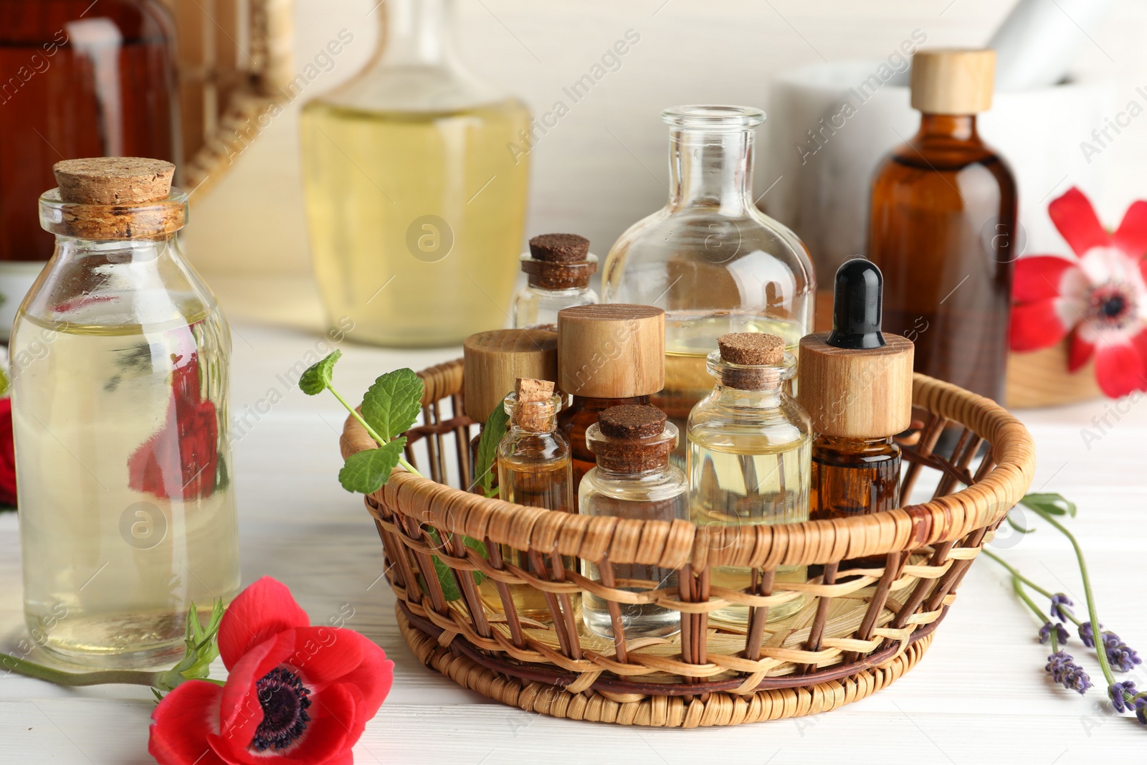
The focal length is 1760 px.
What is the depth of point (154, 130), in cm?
88.3
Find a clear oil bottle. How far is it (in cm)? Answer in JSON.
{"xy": [750, 454], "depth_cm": 56.1}
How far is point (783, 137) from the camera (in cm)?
84.2
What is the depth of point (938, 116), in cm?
74.8
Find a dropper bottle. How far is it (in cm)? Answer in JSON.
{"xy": [857, 401], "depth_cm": 56.4}
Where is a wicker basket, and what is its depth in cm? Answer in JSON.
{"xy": [703, 654], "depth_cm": 52.1}
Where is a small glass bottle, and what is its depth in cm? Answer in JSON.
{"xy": [120, 422], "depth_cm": 55.8}
